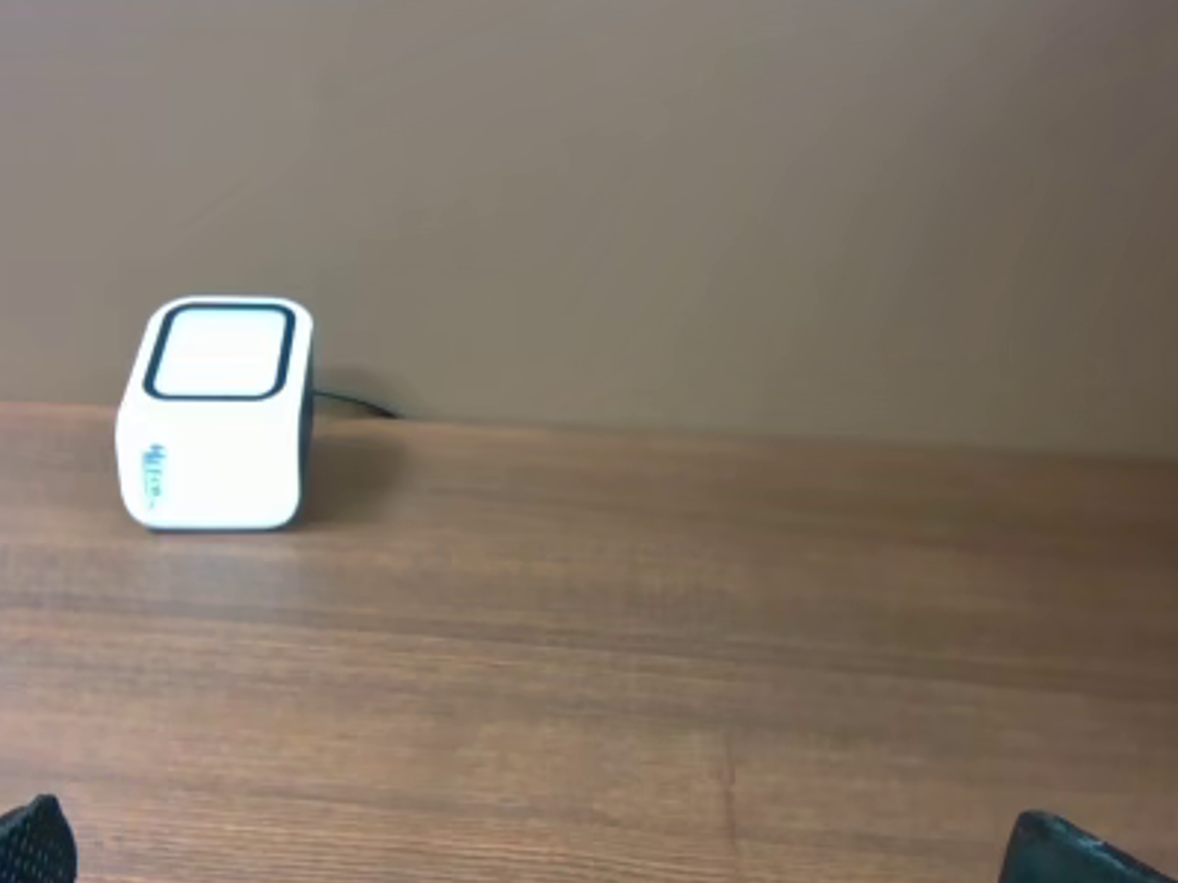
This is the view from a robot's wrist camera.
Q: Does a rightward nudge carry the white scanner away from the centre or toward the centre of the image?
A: Toward the centre.
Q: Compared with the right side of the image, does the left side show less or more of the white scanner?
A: More.
